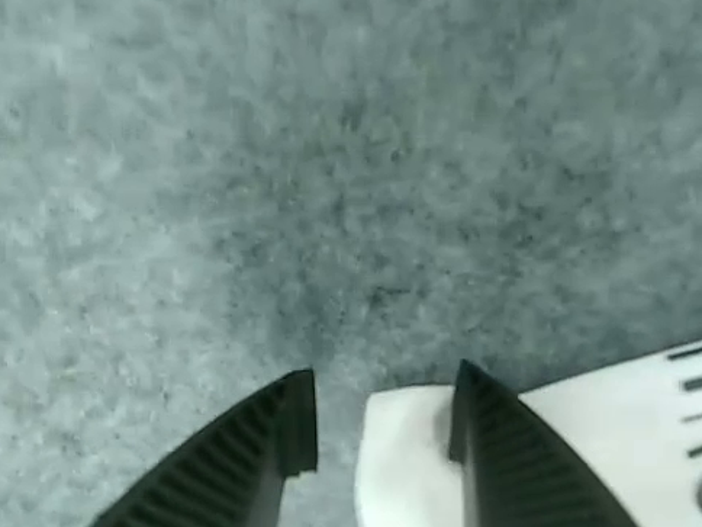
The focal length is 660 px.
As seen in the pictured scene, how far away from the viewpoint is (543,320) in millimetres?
154

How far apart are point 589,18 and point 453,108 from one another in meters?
0.031

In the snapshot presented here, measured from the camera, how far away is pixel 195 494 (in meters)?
0.097

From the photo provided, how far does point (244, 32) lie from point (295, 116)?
0.062 ft

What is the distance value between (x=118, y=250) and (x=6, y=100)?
3.7cm

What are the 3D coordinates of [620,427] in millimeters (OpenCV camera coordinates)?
(59, 36, 146)

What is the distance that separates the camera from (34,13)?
13.1 cm

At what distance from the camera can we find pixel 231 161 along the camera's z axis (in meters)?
0.141

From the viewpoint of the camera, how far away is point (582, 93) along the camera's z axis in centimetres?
13.7

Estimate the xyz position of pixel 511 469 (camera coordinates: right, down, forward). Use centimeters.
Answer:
(2.4, 3.1, 10.1)

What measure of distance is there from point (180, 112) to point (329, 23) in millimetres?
36

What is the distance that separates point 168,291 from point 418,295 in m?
0.057

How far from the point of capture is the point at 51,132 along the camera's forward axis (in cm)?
13.9

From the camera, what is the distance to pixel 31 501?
0.554ft

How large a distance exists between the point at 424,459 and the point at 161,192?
0.273 ft

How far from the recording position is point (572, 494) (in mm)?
94

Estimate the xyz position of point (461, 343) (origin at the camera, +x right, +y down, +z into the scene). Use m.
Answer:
(0.026, 0.019, 0.156)

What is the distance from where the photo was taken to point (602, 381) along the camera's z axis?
14.8 centimetres
